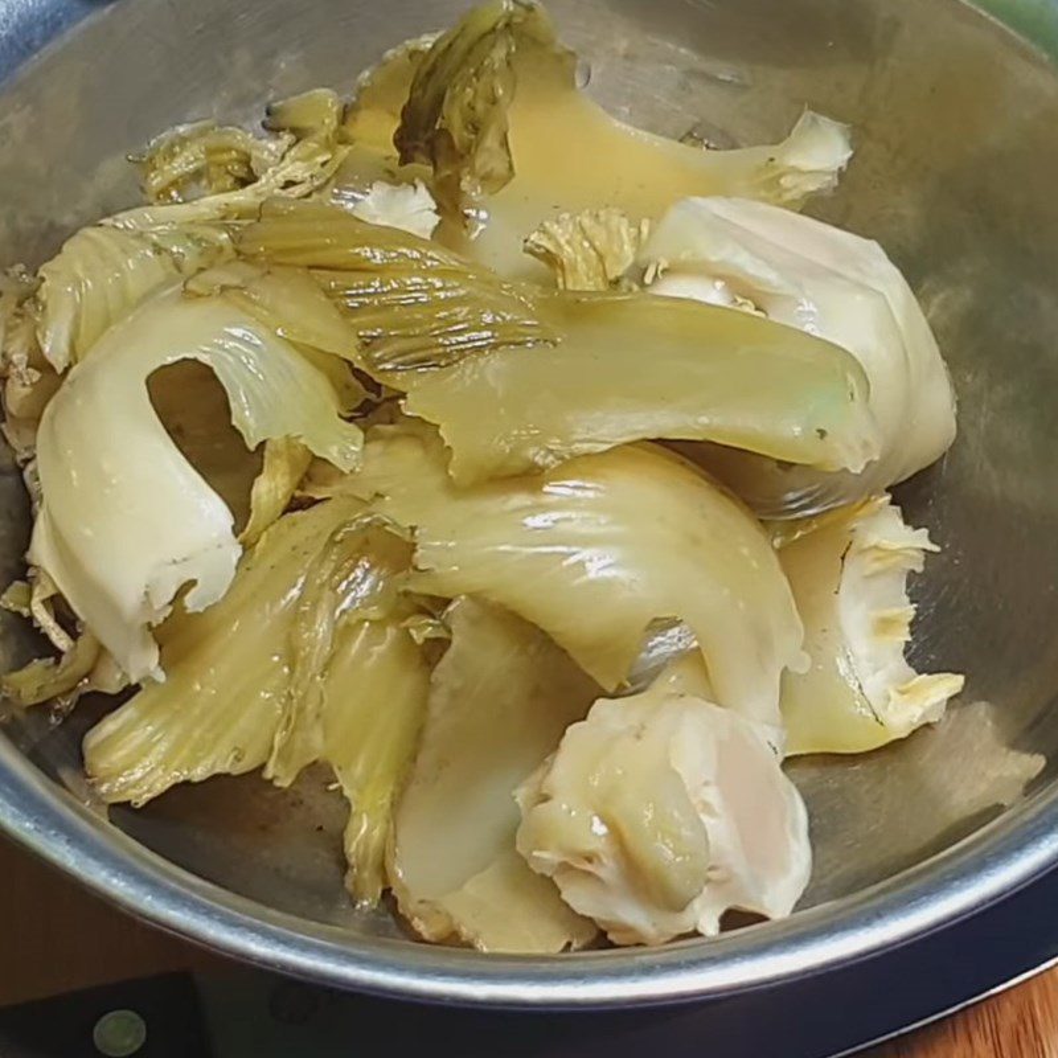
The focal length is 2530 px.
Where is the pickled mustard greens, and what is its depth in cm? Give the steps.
Location: (569, 356)
Edge pixels: (241, 250), (876, 441)
Span in pixels = √((876 - 241)² + (441 - 250)²) = 663 px
Real span ≈ 13.0 cm
Depth = focal length × real span / span in pixels = 2530 × 13.0 / 663 = 49.6 cm
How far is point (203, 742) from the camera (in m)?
0.491
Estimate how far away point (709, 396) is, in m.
0.492
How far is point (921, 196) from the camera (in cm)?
60.4
